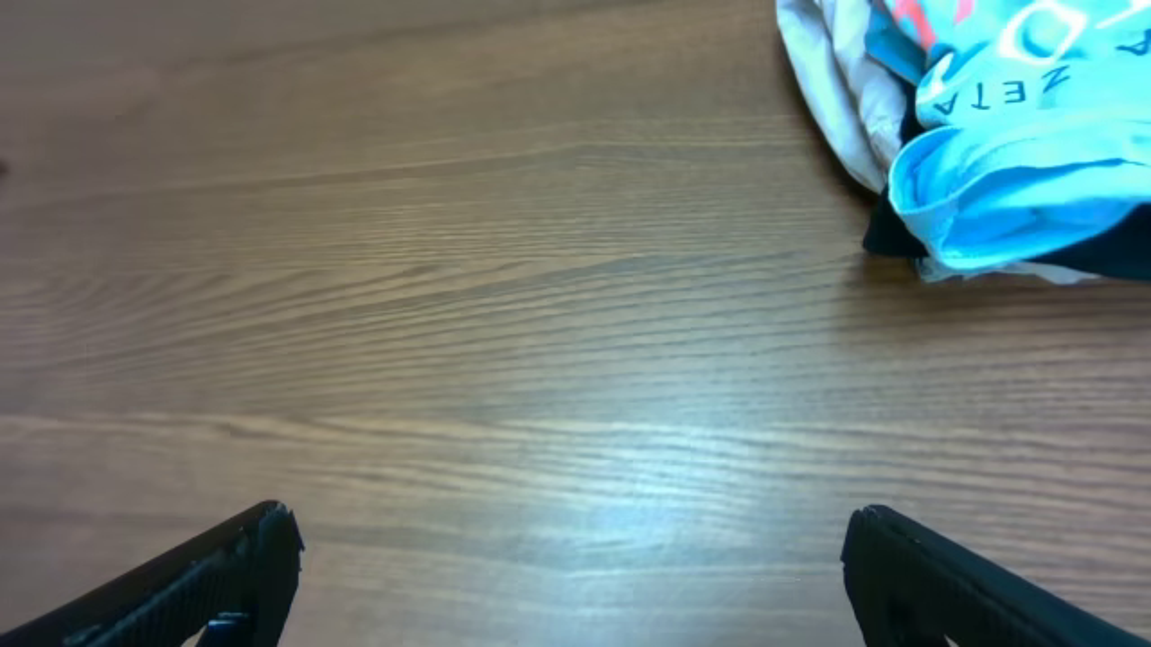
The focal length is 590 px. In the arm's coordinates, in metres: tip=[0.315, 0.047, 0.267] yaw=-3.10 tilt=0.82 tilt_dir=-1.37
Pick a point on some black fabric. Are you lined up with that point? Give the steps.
Black fabric: pixel (1108, 254)
Spot straight below the gripper: (648, 547)
Offset right in the picture ~ 0.237 m
Offset up in the picture ~ 0.135 m
Picture right, in the arm's axes = (cos(yaw), sin(yaw)) = (cos(-3.10), sin(-3.10)) = (-0.999, -0.042)
Picture up, in the arm's axes = (-sin(yaw), cos(yaw)) = (0.042, -0.999)
Move = offset right * picture right + offset up * picture up = 0.237 * (-0.999, -0.042) + 0.135 * (0.042, -0.999) = (-0.231, -0.145) m
New position = tip + move = (0.315, 0.047) + (-0.231, -0.145) = (0.084, -0.098) m
Distance to move = sqrt((-0.231)**2 + (-0.145)**2) = 0.273 m
Lined up (within 0.02 m)? 0.273 >= 0.02, so no
